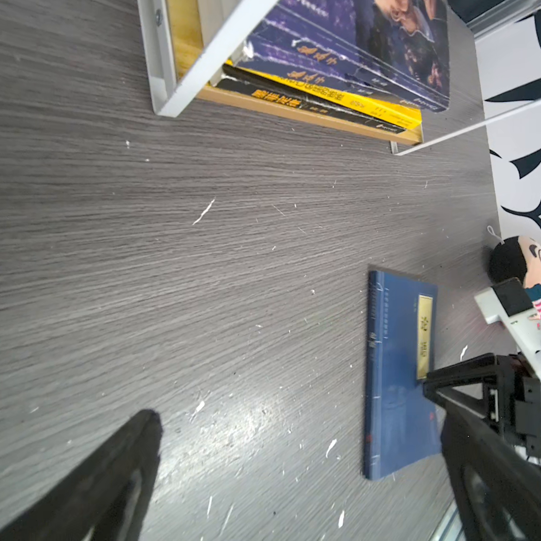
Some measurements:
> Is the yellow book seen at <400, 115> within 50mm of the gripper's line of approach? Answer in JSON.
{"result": false}
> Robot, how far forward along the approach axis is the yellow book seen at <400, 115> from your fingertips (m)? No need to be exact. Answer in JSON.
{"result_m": 0.23}
